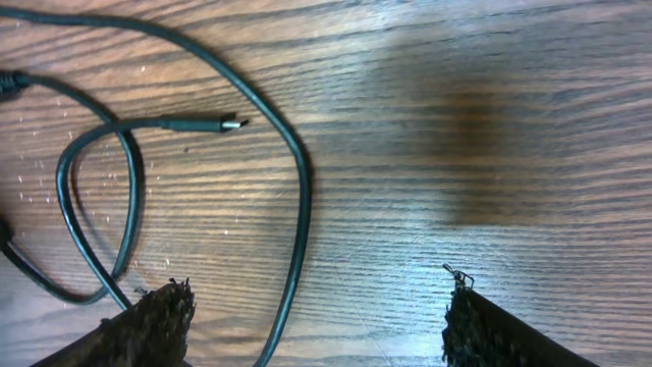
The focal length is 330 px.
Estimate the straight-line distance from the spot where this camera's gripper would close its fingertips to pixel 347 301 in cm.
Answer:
5.0

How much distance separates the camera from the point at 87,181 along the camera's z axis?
16.5 centimetres

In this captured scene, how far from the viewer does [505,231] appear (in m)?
0.112

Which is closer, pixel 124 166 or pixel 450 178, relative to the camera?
pixel 450 178

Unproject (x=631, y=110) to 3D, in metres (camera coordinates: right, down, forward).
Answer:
(0.086, -0.020, 0.091)

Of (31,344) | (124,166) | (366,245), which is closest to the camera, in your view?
(366,245)

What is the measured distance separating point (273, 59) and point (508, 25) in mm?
75

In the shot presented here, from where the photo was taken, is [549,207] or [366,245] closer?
[549,207]

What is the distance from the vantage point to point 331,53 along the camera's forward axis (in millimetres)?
111

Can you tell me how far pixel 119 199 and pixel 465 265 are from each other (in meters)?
0.159

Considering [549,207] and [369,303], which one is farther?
[369,303]

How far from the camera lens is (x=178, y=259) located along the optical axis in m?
0.163

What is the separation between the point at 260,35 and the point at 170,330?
96 mm

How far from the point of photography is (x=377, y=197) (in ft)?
0.400

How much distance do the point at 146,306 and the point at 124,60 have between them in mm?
108

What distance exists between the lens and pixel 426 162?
0.113 meters

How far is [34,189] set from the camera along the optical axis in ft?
0.589

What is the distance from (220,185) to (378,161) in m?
0.068

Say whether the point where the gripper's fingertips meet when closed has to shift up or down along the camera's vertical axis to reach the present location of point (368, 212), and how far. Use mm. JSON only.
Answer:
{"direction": "up", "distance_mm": 23}

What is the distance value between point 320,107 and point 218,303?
0.365ft

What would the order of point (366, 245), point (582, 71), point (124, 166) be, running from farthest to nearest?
point (124, 166), point (366, 245), point (582, 71)

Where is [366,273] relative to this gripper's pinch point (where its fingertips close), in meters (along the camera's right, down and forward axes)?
(0.018, 0.002, 0.039)

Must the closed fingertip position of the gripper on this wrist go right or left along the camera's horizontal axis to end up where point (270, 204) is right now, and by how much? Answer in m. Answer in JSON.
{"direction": "left", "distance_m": 0.022}

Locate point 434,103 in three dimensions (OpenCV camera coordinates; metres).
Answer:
(0.036, -0.025, 0.106)

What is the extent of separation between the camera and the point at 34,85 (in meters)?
0.155

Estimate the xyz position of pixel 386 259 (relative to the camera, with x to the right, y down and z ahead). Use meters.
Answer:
(0.025, 0.030, 0.129)

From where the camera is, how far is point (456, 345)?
0.090 m
